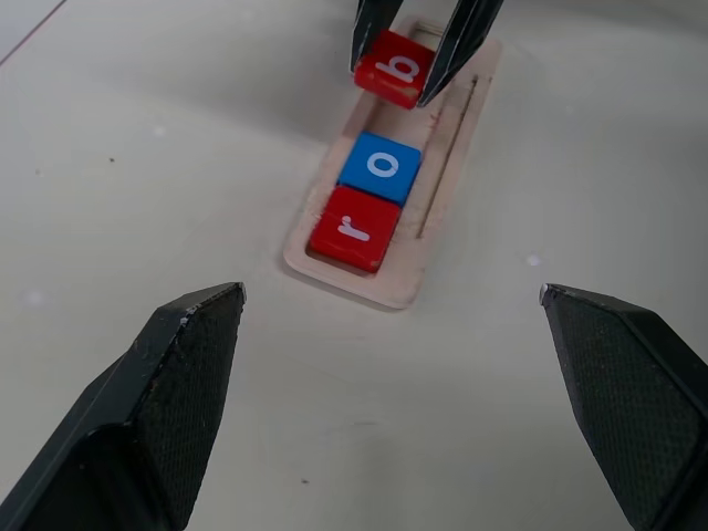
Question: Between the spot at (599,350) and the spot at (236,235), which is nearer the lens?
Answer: spot at (599,350)

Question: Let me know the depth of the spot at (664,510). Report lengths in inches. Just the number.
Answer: 2.5

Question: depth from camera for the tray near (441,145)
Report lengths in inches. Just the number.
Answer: 8.4

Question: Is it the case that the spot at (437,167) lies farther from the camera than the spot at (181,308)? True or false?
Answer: True

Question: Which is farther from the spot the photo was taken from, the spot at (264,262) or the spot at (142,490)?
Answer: spot at (264,262)

